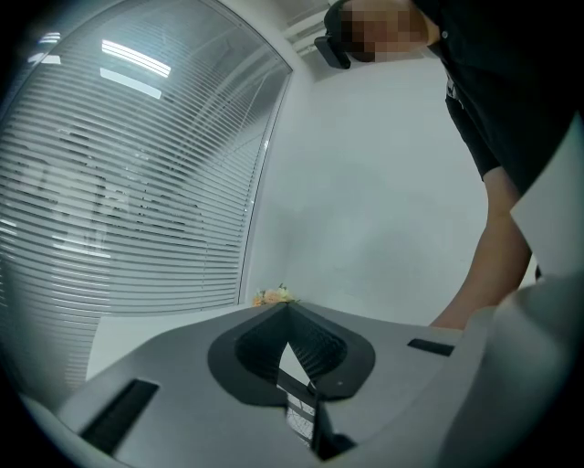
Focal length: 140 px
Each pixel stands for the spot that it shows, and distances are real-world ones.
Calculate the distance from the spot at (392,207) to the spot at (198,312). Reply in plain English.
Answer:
I'd say 87.2 centimeters.
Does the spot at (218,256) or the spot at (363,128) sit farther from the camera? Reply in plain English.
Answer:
The spot at (363,128) sits farther back.
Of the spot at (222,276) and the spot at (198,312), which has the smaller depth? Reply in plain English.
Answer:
the spot at (198,312)
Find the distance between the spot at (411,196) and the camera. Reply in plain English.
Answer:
Approximately 46.8 centimeters.
